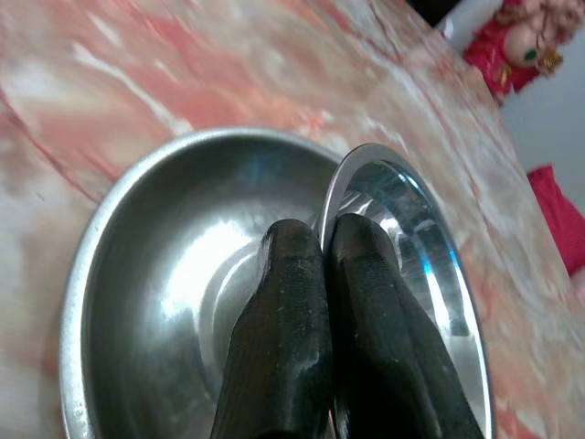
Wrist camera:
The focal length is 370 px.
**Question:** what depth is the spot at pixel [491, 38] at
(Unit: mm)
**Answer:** Roughly 1222 mm

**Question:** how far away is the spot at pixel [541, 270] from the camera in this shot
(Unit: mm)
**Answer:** Roughly 422 mm

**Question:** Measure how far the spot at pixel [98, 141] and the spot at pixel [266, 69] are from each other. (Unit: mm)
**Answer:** Roughly 154 mm

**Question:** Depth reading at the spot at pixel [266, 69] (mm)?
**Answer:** Roughly 278 mm

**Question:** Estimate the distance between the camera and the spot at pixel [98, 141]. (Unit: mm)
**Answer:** Roughly 163 mm

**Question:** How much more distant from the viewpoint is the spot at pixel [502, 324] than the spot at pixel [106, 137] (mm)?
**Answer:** Roughly 134 mm

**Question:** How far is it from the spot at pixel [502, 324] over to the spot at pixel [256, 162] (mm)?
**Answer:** Roughly 249 mm

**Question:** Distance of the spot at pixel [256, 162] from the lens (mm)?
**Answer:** Roughly 181 mm

